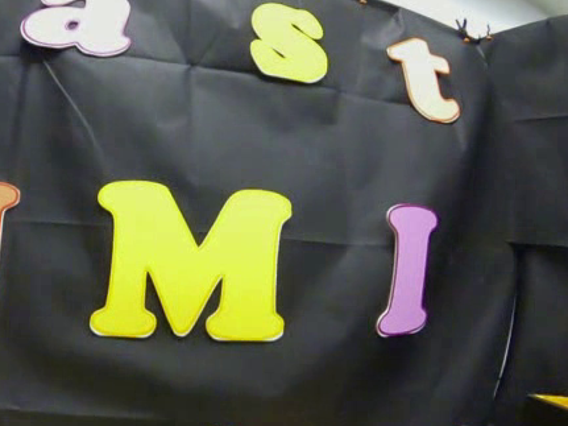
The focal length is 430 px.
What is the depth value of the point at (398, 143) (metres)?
I'd estimate 0.927 m.
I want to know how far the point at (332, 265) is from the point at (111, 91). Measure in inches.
About 21.3 in, straight-line.
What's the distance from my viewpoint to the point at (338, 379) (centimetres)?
That's 75.4 cm.
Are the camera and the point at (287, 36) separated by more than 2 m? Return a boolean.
False
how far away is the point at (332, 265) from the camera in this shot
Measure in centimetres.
Estimated at 78.9 cm.
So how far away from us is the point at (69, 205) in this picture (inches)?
That's 24.8 in.
